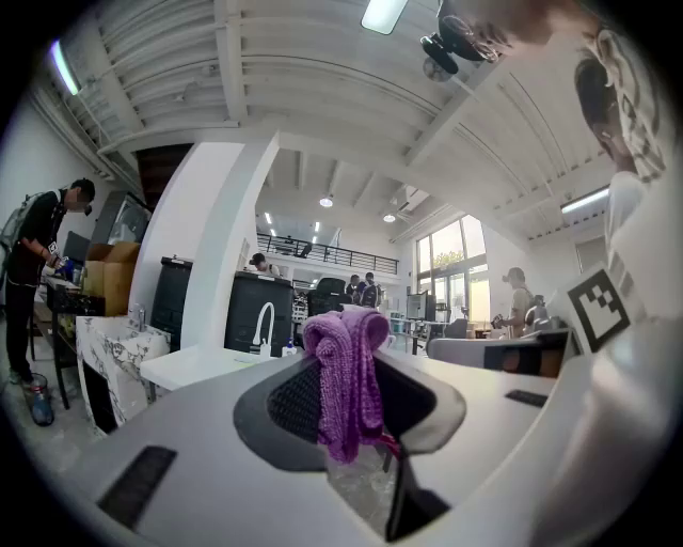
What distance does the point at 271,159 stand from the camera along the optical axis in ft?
4.158

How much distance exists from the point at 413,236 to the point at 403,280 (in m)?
2.006

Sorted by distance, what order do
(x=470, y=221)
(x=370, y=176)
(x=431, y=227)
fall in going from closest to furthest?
(x=470, y=221) → (x=370, y=176) → (x=431, y=227)

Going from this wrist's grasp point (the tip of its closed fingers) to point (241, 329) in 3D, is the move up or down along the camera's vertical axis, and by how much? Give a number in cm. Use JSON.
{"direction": "down", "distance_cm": 39.1}

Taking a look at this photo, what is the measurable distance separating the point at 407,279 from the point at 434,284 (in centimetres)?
133.7

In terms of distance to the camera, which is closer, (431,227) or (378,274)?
(431,227)

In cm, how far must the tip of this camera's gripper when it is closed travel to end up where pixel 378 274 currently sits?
713.4

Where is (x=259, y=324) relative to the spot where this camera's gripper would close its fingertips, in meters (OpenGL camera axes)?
(-0.364, -0.171, -0.513)

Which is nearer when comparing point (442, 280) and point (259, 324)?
point (259, 324)

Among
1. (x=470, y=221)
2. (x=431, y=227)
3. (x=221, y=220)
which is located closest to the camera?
(x=221, y=220)

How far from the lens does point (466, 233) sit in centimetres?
446.5

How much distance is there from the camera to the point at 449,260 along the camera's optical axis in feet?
16.749

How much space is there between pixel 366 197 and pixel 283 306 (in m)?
6.085

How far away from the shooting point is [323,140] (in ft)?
4.225

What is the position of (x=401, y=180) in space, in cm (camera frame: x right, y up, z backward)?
(67.7, 107.1, -168.2)

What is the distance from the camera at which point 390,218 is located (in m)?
6.395

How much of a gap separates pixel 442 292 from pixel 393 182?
14.217 ft

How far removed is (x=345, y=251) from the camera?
22.570ft

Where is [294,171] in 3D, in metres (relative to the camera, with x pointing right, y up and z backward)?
(-1.857, 3.733, -5.319)

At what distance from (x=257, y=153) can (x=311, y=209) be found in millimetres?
5545

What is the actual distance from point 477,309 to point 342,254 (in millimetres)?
5288

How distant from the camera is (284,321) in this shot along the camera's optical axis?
4.151 ft

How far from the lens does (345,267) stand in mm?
6664

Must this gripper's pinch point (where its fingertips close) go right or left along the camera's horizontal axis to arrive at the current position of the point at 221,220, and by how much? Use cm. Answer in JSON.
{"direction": "left", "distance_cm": 82.4}

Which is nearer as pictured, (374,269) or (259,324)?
(259,324)

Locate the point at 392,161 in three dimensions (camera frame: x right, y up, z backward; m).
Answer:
(0.511, 1.162, -1.480)

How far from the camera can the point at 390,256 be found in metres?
7.381
